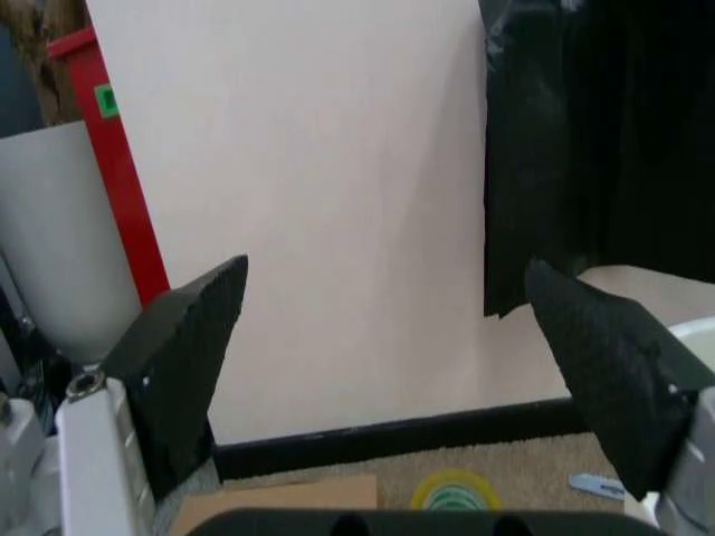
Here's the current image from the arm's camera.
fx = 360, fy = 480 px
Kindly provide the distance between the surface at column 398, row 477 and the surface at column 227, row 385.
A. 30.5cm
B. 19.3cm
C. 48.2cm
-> A.
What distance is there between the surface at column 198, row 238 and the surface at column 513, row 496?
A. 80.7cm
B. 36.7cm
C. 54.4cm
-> C.
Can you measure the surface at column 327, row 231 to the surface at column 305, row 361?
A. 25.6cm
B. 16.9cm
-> B.
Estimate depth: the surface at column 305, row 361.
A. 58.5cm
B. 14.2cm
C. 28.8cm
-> A.
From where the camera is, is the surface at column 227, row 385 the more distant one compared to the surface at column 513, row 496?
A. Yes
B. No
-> A.
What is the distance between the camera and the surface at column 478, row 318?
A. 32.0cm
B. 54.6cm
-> B.
